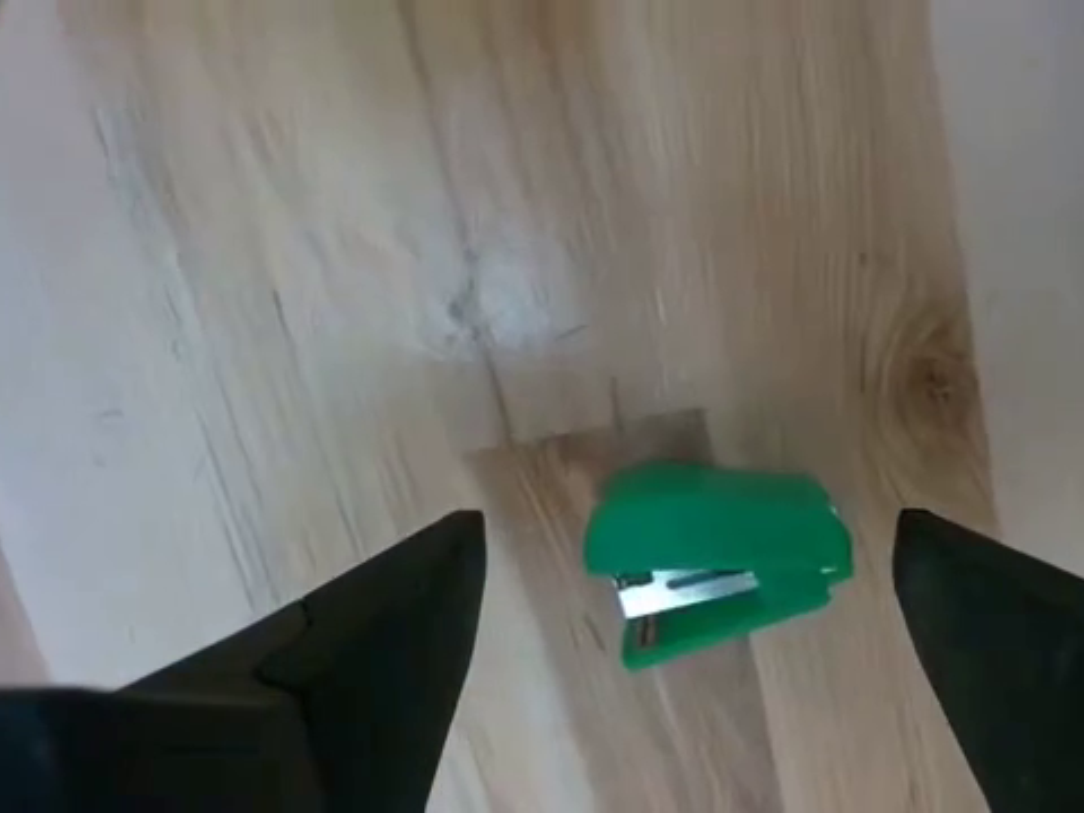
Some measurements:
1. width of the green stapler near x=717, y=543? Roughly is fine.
The physical width of the green stapler near x=717, y=543 comes out to 35mm.
